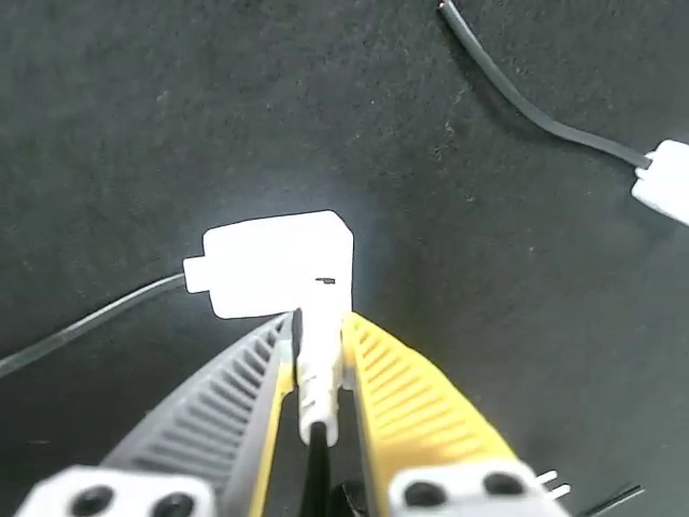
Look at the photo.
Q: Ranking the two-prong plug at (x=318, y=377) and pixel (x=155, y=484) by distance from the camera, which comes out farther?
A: the two-prong plug at (x=318, y=377)
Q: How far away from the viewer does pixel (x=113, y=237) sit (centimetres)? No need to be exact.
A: 17 cm
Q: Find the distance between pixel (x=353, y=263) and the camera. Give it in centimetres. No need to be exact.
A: 21 cm
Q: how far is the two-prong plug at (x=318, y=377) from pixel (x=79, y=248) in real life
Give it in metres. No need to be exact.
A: 0.10 m
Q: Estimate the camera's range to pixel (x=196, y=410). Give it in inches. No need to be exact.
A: 4 in
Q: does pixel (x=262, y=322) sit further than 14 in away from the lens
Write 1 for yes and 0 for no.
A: 0
